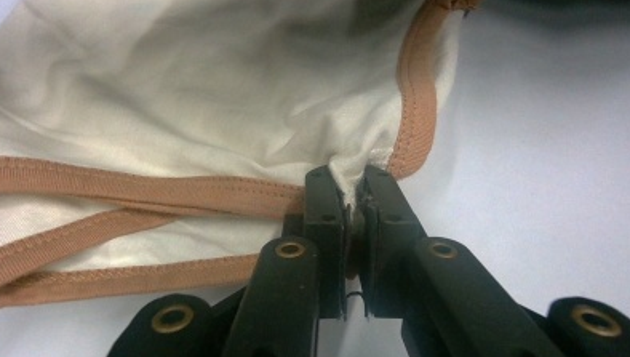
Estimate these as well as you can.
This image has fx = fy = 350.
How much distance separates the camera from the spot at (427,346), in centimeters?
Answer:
~6.5 cm
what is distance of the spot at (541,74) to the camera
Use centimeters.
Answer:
~14.8 cm
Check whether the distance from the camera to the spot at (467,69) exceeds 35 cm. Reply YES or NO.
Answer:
NO
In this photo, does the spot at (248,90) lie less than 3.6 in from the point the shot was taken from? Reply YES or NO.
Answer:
NO
